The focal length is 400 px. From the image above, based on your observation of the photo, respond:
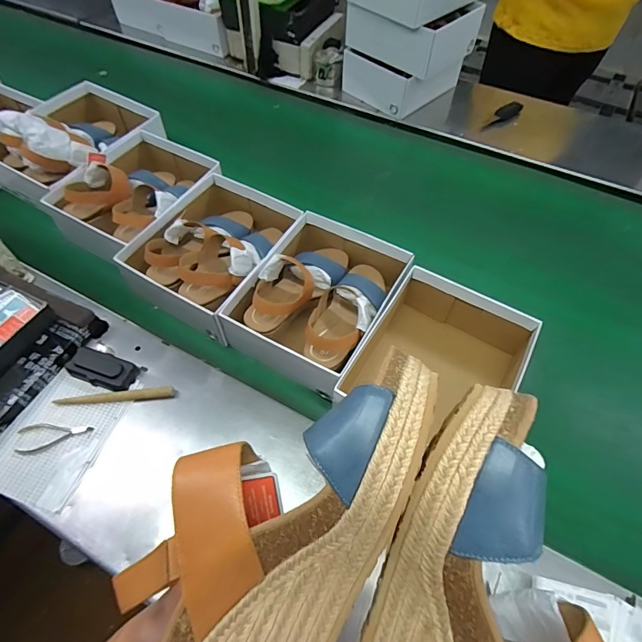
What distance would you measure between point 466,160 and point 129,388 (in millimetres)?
899

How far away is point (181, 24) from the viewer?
1319 millimetres

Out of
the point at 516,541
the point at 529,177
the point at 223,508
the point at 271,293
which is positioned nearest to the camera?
the point at 516,541

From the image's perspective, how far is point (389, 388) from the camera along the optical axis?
0.718ft

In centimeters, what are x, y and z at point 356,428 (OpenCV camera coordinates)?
(1.9, 5.7, 21.2)

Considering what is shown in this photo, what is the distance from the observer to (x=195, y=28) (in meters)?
1.336

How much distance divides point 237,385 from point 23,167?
0.625 m

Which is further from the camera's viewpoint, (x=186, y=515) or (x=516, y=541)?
(x=186, y=515)

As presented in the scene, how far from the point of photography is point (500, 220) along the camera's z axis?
38.79 inches

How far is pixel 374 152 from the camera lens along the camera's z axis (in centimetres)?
104.1

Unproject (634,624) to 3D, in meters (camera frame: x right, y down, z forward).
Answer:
(0.374, 0.362, 0.476)

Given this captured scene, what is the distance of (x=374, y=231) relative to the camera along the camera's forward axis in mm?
1050

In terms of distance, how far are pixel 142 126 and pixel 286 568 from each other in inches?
35.66

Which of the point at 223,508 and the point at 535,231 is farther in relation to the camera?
the point at 535,231

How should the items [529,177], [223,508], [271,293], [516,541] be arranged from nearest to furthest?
[516,541], [223,508], [271,293], [529,177]

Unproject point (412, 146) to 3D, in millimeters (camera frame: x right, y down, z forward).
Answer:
(234, -446, 1021)

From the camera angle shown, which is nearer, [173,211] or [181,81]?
[173,211]

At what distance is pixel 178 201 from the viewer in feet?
2.442

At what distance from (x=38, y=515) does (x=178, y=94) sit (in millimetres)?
1078

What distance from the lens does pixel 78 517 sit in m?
0.532

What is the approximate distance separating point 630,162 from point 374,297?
35.67 inches

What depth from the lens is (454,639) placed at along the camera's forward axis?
21.1cm

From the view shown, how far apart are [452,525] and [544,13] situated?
1479mm
